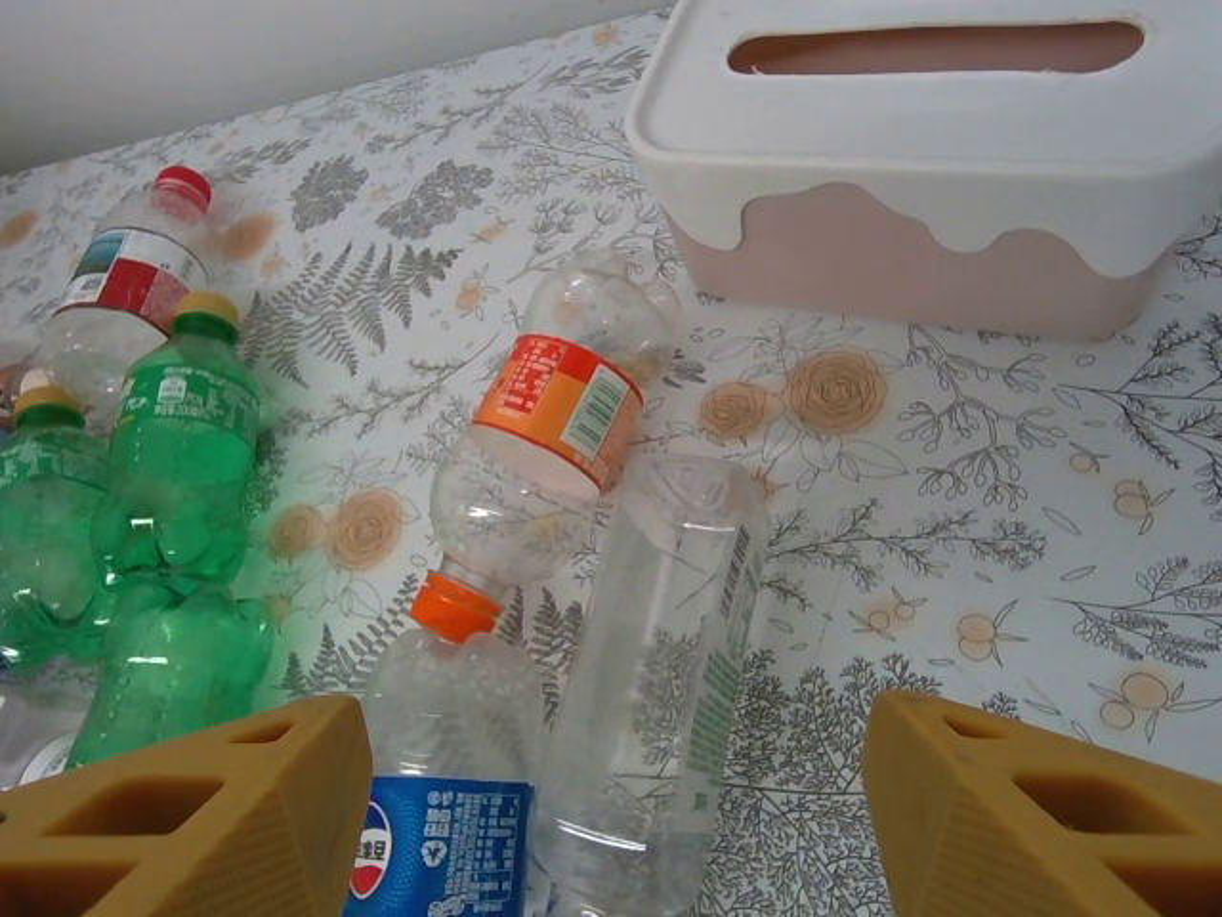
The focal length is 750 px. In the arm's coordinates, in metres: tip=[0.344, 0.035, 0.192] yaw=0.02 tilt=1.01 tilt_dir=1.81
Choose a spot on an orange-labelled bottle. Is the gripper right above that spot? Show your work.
Orange-labelled bottle: pixel (545, 459)
Where the gripper would land: (795, 819)
Offset right in the image ≈ -0.068 m
Offset up in the image ≈ 0.114 m
Image right, in the arm's axes = (cos(yaw), sin(yaw)) = (cos(0.02), sin(0.02)) = (1.000, 0.020)
Image up, in the arm's axes = (-sin(yaw), cos(yaw)) = (-0.020, 1.000)
Move = offset right × image right + offset up × image up = -0.068 × (1.000, 0.020) + 0.114 × (-0.020, 1.000) = (-0.070, 0.113) m
Target = tip + move = (0.344, 0.035) + (-0.070, 0.113) = (0.274, 0.148) m
Distance to move = √((-0.070)² + 0.113²) = 0.133 m
Lined up (within 0.02 m)? 0.133 ≥ 0.02, so no
